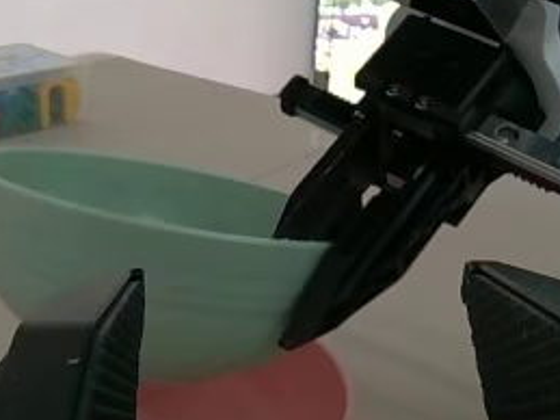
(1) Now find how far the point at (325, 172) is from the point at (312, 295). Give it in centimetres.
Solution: 4.0
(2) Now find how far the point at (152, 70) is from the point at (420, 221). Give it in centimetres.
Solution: 70.5
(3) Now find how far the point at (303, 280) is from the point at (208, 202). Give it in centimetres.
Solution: 10.4
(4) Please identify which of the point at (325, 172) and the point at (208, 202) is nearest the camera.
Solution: point at (325, 172)
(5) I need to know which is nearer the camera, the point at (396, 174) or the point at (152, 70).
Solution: point at (396, 174)
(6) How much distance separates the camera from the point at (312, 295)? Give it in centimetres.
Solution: 25.8
